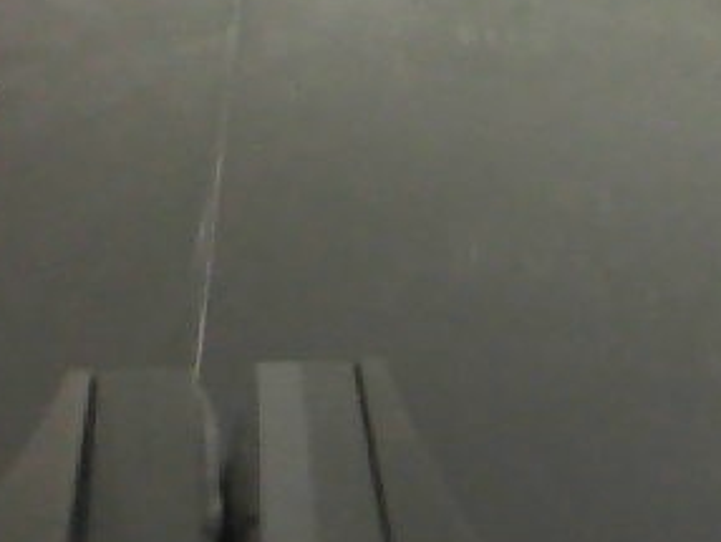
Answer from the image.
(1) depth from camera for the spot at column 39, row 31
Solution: roughly 49.8 centimeters
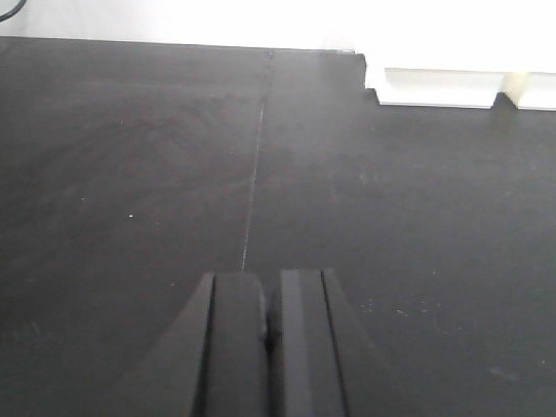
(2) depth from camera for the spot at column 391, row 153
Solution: roughly 49.5 centimeters
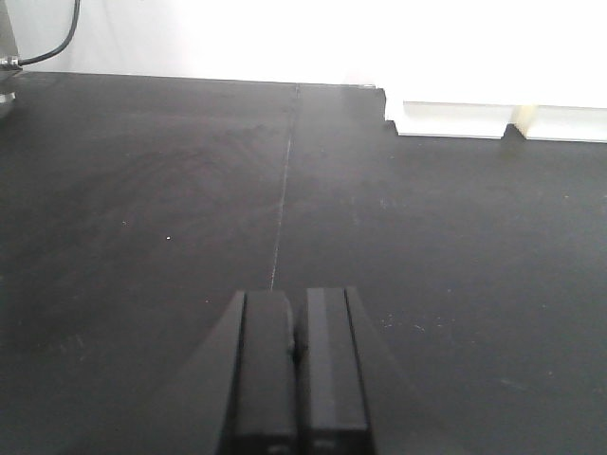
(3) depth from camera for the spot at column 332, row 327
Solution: roughly 9.5 centimeters
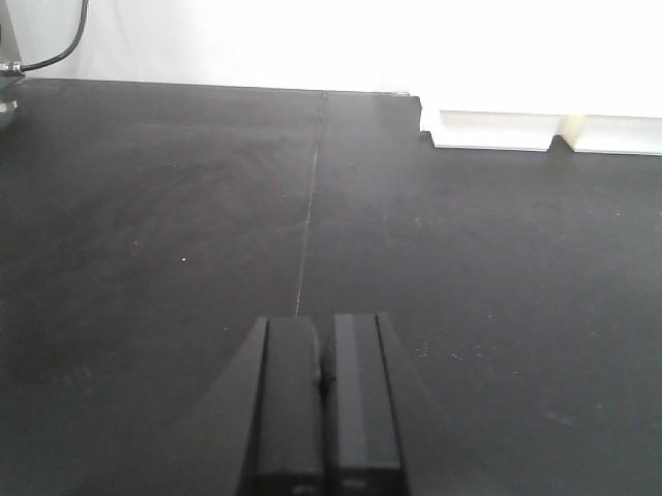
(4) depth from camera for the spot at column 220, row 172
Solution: roughly 52.5 centimeters
